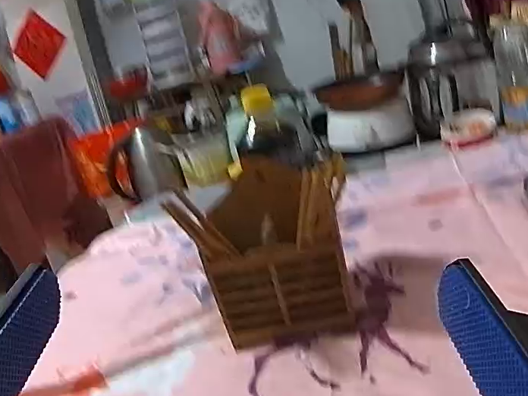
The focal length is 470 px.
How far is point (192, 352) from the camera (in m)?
0.500
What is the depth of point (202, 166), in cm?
122.9
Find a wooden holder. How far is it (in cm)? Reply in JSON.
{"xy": [284, 287], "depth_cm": 47.0}
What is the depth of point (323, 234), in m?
0.452
